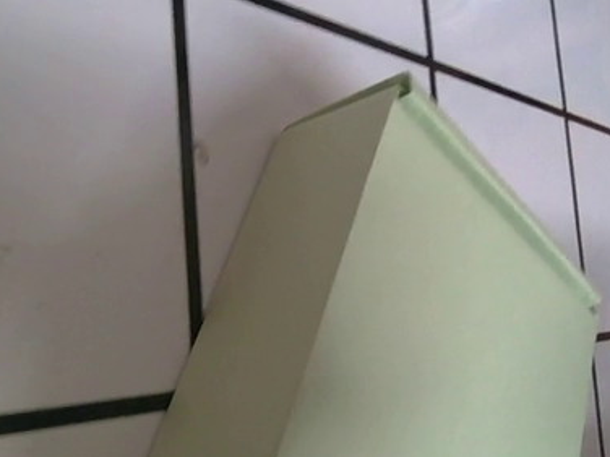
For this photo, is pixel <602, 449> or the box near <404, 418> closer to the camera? The box near <404, 418>
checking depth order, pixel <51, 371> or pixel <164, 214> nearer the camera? Pixel <51, 371>
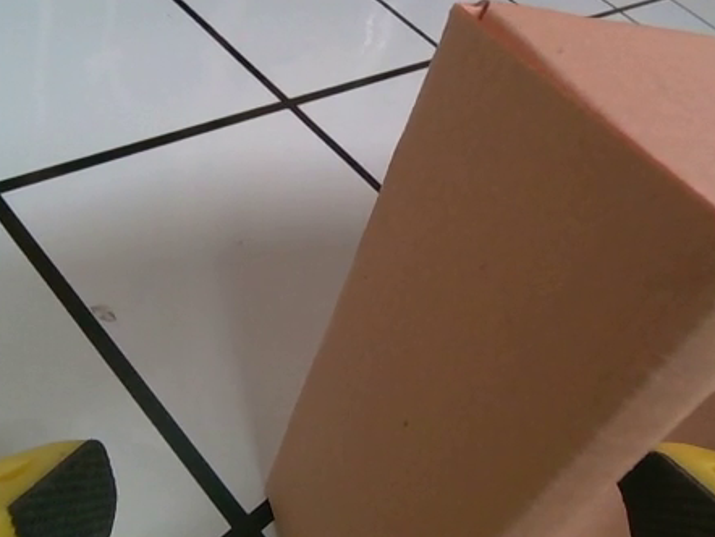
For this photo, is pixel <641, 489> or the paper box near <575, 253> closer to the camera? The paper box near <575, 253>
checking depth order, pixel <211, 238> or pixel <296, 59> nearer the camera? Pixel <211, 238>
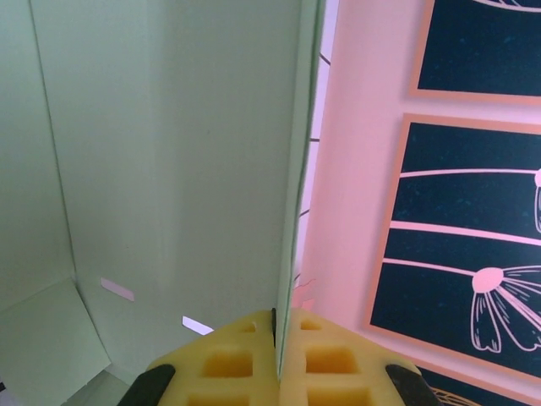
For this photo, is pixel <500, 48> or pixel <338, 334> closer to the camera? Pixel <338, 334>
